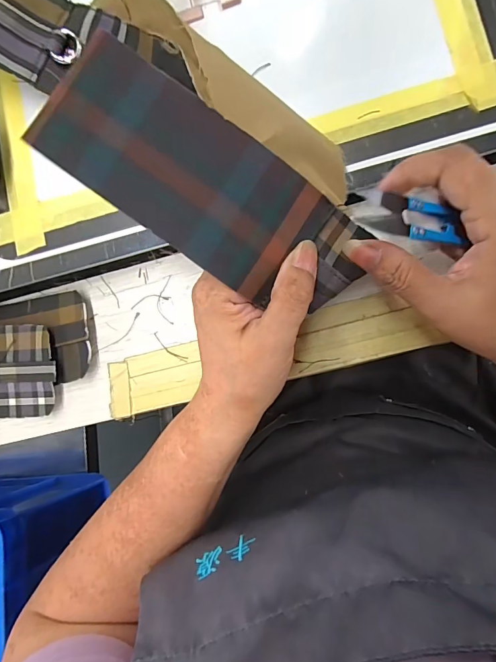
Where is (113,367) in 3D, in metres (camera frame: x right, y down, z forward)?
(-0.103, 0.029, 0.299)

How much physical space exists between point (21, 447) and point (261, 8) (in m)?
0.654

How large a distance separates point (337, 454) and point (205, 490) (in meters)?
0.125

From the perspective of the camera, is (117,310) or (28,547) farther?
(28,547)

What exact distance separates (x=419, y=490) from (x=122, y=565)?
199 millimetres

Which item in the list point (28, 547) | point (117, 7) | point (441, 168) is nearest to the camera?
point (441, 168)

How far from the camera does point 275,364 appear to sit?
0.205m

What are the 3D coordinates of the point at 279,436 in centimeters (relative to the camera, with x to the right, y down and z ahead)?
(3.2, 10.5, 36.5)

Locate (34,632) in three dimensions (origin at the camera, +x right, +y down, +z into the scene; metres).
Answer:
(-0.142, 0.202, 0.251)

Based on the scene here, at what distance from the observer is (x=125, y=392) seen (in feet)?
0.962

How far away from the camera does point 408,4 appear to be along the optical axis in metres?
0.266

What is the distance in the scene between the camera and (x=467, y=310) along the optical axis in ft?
0.623

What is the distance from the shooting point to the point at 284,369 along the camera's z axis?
21.1 centimetres

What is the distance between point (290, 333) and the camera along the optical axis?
0.201 metres

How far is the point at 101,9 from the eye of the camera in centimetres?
28.9

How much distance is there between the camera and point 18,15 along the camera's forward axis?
11.35 inches

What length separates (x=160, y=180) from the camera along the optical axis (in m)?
0.201

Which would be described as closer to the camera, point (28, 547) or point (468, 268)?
point (468, 268)

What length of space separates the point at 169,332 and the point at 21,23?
0.238 meters

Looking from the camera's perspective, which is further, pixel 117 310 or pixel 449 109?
pixel 117 310

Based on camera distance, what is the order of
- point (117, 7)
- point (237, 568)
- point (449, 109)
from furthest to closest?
1. point (117, 7)
2. point (449, 109)
3. point (237, 568)

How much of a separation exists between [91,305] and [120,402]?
0.264 ft

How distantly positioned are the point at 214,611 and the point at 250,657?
36 millimetres
